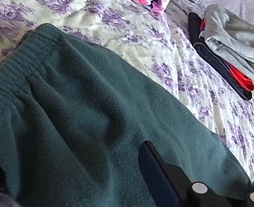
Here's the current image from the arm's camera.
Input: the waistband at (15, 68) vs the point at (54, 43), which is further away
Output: the point at (54, 43)
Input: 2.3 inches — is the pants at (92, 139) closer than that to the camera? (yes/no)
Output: no
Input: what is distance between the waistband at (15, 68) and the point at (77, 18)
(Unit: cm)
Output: 15.2 centimeters
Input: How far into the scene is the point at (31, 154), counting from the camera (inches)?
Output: 3.5 inches
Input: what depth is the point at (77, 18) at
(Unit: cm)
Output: 23.4 centimeters
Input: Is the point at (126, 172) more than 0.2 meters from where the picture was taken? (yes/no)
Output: no
